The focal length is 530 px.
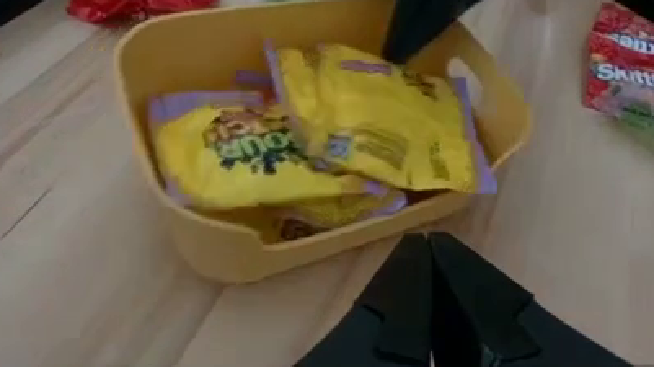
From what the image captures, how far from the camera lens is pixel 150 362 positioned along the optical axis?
19.3 centimetres

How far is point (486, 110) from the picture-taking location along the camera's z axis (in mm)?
229

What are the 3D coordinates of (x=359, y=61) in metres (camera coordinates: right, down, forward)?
(0.015, -0.054, 0.232)

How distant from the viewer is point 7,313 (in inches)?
7.77

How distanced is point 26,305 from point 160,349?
5.1cm

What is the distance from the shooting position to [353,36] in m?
0.247

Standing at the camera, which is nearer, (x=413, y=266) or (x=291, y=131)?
(x=413, y=266)

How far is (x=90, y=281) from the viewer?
20.8cm

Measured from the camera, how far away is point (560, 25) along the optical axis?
366 millimetres

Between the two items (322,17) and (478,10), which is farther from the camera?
(478,10)

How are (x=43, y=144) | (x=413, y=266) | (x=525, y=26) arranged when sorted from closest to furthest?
(x=413, y=266)
(x=43, y=144)
(x=525, y=26)

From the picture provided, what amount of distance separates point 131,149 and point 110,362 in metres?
0.097

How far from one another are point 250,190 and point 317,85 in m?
0.060

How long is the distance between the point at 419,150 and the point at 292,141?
50mm

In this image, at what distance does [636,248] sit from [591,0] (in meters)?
0.233

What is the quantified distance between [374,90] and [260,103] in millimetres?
48

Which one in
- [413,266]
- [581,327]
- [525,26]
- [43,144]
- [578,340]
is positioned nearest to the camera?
[578,340]

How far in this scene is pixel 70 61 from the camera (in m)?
0.277

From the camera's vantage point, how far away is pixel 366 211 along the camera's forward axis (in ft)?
0.663

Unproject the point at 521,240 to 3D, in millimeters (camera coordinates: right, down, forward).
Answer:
(92, 27, 244)

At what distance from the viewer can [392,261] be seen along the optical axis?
9.0cm

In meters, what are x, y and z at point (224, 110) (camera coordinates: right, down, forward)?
(-0.040, -0.029, 0.211)

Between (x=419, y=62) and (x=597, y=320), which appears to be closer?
(x=597, y=320)
